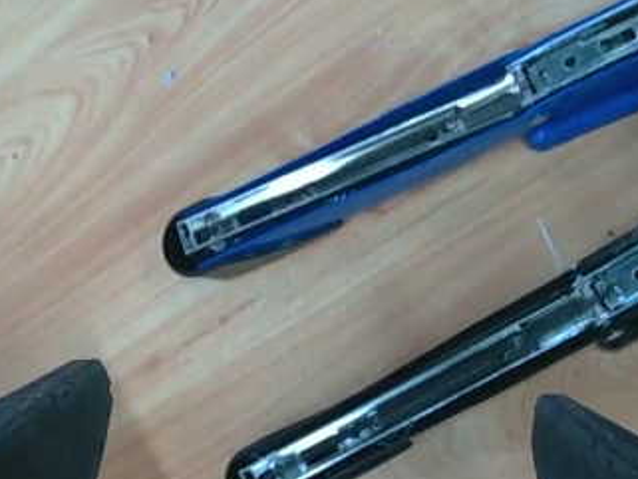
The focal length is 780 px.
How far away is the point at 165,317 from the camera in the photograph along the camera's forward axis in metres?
0.325

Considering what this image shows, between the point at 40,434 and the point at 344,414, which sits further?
the point at 344,414

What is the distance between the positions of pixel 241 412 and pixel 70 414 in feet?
0.602

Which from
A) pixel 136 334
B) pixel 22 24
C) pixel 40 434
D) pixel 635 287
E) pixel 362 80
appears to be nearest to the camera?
pixel 40 434

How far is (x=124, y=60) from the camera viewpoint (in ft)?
1.153

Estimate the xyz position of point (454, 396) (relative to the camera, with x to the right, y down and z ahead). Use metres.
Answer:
(0.045, 0.052, 0.255)

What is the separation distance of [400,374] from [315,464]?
0.043m

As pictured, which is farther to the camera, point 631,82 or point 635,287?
point 631,82

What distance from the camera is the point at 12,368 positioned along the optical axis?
0.350 metres

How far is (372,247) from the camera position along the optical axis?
11.71 inches

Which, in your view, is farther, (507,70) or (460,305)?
(460,305)

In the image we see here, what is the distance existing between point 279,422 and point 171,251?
0.078 m

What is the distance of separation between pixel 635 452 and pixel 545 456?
3.3 centimetres

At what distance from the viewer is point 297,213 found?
0.932ft

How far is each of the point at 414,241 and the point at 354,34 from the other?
87 mm

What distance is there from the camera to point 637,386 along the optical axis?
25.7cm

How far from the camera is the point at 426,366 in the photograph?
0.259m

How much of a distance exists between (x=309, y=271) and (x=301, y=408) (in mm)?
54

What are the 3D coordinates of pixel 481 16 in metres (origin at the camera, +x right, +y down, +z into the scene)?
(0.060, -0.082, 0.296)

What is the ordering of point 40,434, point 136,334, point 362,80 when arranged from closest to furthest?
point 40,434 → point 362,80 → point 136,334

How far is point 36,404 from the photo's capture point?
0.383 ft

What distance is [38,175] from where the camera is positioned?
1.181ft

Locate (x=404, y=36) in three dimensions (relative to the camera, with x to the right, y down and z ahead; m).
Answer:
(0.033, -0.077, 0.306)
